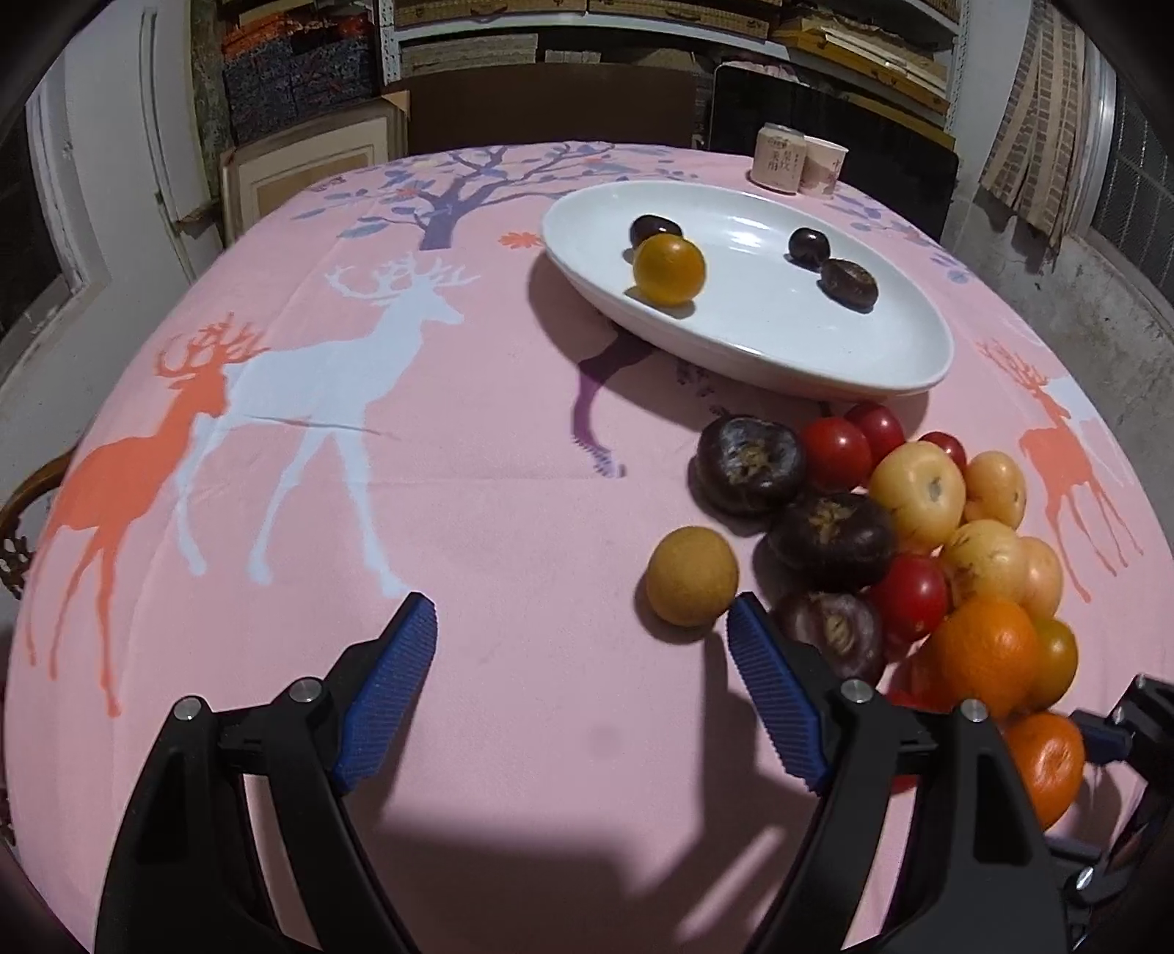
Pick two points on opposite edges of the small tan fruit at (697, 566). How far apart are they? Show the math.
Real size ≈ 2.9 cm
Endpoints: (669, 624), (715, 531)
Apparent size = sqrt((715 - 669)^2 + (624 - 531)^2) = 104 px
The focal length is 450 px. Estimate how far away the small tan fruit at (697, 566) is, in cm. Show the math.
Depth = focal length * real size / apparent size = 450 * 2.9 / 104 = 12.5 cm
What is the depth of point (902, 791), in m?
0.089
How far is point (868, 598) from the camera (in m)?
0.117
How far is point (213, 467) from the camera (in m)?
0.149
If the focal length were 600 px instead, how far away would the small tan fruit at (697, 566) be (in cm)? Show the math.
Depth = focal length * real size / apparent size = 600 * 2.9 / 104 = 16.7 cm
